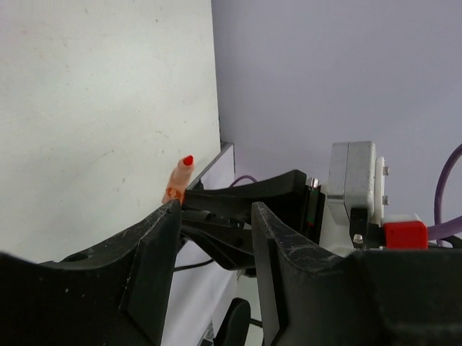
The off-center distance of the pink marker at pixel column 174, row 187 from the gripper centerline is 3.1cm left.
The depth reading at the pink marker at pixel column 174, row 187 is 19.9cm.
